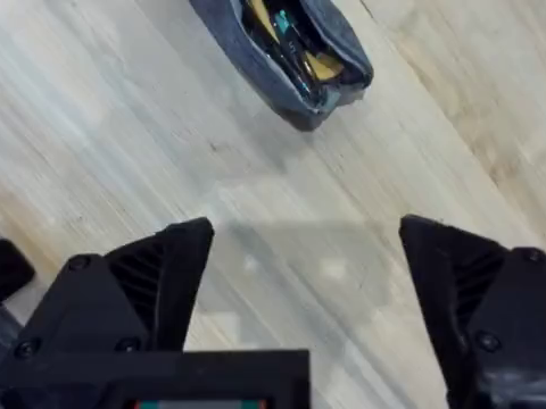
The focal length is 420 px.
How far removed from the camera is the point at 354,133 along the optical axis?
41.8 cm

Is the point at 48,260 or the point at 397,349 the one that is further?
the point at 397,349

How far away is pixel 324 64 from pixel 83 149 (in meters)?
0.238

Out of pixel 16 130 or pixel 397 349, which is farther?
pixel 397 349

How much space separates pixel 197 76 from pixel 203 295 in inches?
8.38

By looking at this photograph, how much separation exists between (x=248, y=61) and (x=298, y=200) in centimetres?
14.0

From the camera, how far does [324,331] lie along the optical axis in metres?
0.422

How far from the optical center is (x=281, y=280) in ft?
1.368

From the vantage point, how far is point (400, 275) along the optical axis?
0.426m

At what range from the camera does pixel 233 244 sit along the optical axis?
0.412 meters

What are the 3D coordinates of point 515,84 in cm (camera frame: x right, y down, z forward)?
(26.2, -13.0, 43.0)

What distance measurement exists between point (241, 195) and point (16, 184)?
0.203 m

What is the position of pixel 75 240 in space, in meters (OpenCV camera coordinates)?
(-0.183, 0.033, 0.401)

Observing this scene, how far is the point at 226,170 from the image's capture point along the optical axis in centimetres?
41.0

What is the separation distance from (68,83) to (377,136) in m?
0.299

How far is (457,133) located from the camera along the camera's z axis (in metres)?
0.426

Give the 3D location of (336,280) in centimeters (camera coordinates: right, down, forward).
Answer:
(6.5, 7.7, 42.1)

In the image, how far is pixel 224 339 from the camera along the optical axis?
1.360 ft

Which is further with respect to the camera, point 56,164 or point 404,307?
point 404,307

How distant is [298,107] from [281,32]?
0.230ft

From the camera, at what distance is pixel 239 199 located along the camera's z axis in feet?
1.351
